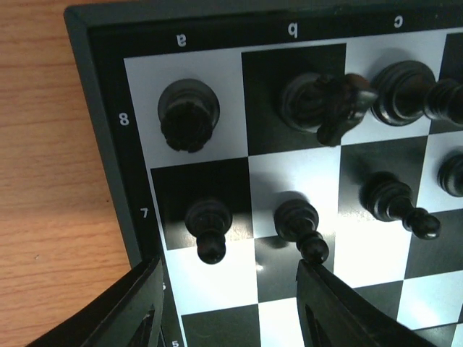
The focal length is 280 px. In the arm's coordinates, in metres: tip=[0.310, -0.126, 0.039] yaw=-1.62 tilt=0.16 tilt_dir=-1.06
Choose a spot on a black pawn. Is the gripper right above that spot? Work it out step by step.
Black pawn: pixel (207, 218)
Where the gripper would land: (227, 257)
Gap right in the picture ≈ -0.007 m
Gap up in the picture ≈ 0.021 m
Picture right, in the arm's axes = (cos(yaw), sin(yaw)) = (cos(-1.62), sin(-1.62)) = (-0.049, -0.999)
Picture up, in the arm's axes = (-sin(yaw), cos(yaw)) = (0.999, -0.049)
Move = gap right × picture right + gap up × picture up = -0.007 × (-0.049, -0.999) + 0.021 × (0.999, -0.049) = (0.021, 0.006) m
Target = tip + move = (0.310, -0.126) + (0.021, 0.006) = (0.331, -0.120) m
Length of the move = √(0.021² + 0.006²) = 0.022 m
Lined up (within 0.02 m)? 0.022 ≥ 0.02, so no
